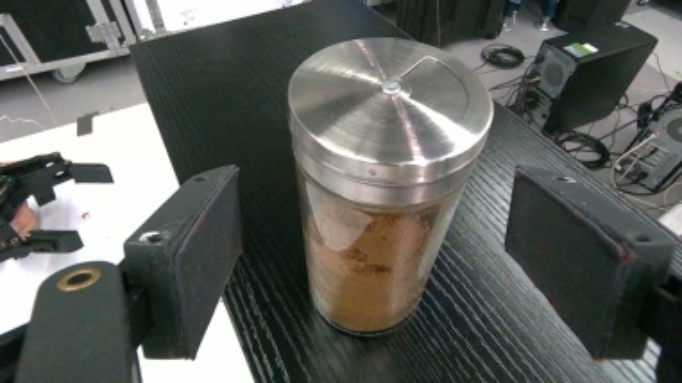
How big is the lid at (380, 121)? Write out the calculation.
Actual size: about 4.5 cm
Edge pixels: (290, 121), (489, 121)
Size in pixels = 489 - 290 = 199 px
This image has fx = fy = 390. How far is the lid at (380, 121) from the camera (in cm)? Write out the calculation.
Distance from the camera = focal length * actual size / size in pixels = 390 * 4.5 / 199 = 8.8 cm
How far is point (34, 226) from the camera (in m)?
0.41
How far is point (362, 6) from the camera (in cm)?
34.7
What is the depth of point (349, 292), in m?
0.13
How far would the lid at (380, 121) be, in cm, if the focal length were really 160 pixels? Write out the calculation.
Distance from the camera = focal length * actual size / size in pixels = 160 * 4.5 / 199 = 3.6 cm
